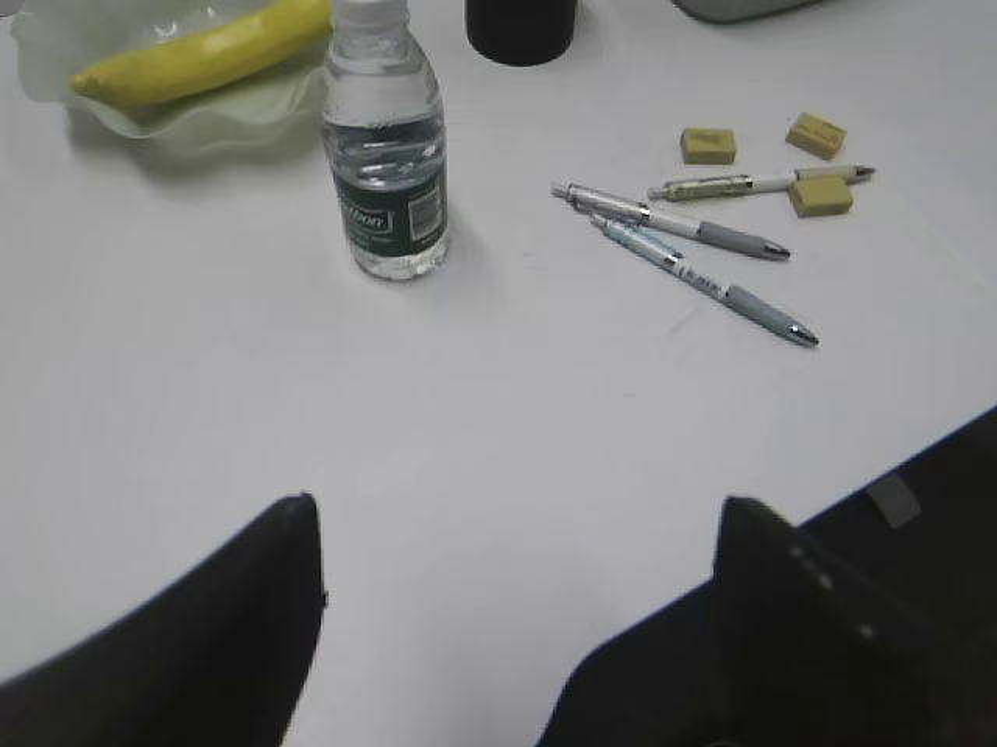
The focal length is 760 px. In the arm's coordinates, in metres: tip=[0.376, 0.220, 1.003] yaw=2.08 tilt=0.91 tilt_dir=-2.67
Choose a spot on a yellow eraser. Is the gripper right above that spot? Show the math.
Yellow eraser: at (704, 147)
Going straight down, the gripper lands at: (475, 712)
Offset right in the image ≈ 0.140 m
Offset up in the image ≈ 0.331 m
Image right, in the arm's axes = (cos(yaw), sin(yaw)) = (cos(2.08), sin(2.08)) = (-0.487, 0.873)
Image up, in the arm's axes = (-sin(yaw), cos(yaw)) = (-0.873, -0.487)
Move = offset right · image right + offset up · image up = 0.140 · (-0.487, 0.873) + 0.331 · (-0.873, -0.487) = (-0.357, -0.039) m
Goal = tip + move = (0.376, 0.220) + (-0.357, -0.039) = (0.019, 0.181) m
Length of the move = √((-0.357)² + (-0.039)²) = 0.359 m
Lined up (within 0.02 m)? 0.359 ≥ 0.02, so no
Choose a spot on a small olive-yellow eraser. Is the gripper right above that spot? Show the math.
Small olive-yellow eraser: at (826, 195)
Going straight down, the gripper lands at: (475, 712)
Offset right in the image ≈ 0.210 m
Offset up in the image ≈ 0.293 m
Image right, in the arm's axes = (cos(yaw), sin(yaw)) = (cos(2.08), sin(2.08)) = (-0.487, 0.873)
Image up, in the arm's axes = (-sin(yaw), cos(yaw)) = (-0.873, -0.487)
Move = offset right · image right + offset up · image up = 0.210 · (-0.487, 0.873) + 0.293 · (-0.873, -0.487) = (-0.358, 0.041) m
Goal = tip + move = (0.376, 0.220) + (-0.358, 0.041) = (0.018, 0.261) m
Length of the move = √((-0.358)² + 0.041²) = 0.360 m
Lined up (within 0.02 m)? 0.360 ≥ 0.02, so no
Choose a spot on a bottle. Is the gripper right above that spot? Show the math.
Bottle: at (382, 128)
Going straight down, the gripper lands at: (475, 712)
Offset right in the image ≈ -0.050 m
Offset up in the image ≈ 0.226 m
Image right, in the arm's axes = (cos(yaw), sin(yaw)) = (cos(2.08), sin(2.08)) = (-0.487, 0.873)
Image up, in the arm's axes = (-sin(yaw), cos(yaw)) = (-0.873, -0.487)
Move = offset right · image right + offset up · image up = -0.050 · (-0.487, 0.873) + 0.226 · (-0.873, -0.487) = (-0.173, -0.154) m
Goal = tip + move = (0.376, 0.220) + (-0.173, -0.154) = (0.203, 0.066) m
Length of the move = √((-0.173)² + (-0.154)²) = 0.232 m
Lined up (within 0.02 m)? 0.232 ≥ 0.02, so no
